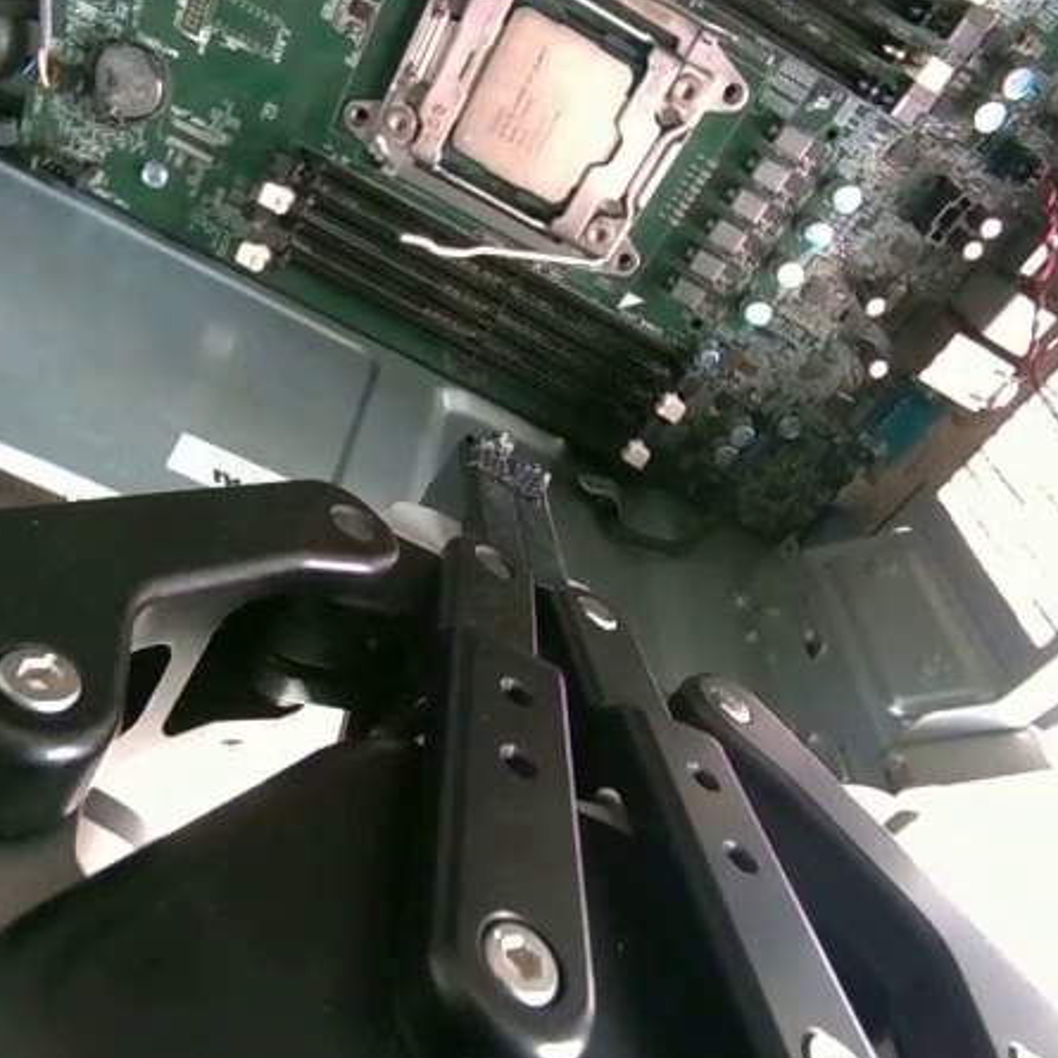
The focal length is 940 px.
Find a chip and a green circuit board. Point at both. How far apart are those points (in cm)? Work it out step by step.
Chip: at (538, 124), depth ≈ 27.5 cm
Green circuit board: at (267, 65), depth ≈ 28.2 cm
Gap across the image ≈ 8.4 cm
Depth gap = 28.2 - 27.5 = 0.7 cm
Total distance = √(gap across the image² + depth gap²) = √(8.4² + 0.7²) = 8.4 cm
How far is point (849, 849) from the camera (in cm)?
9.8
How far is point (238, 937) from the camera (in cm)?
6.4
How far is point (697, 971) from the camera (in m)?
0.07
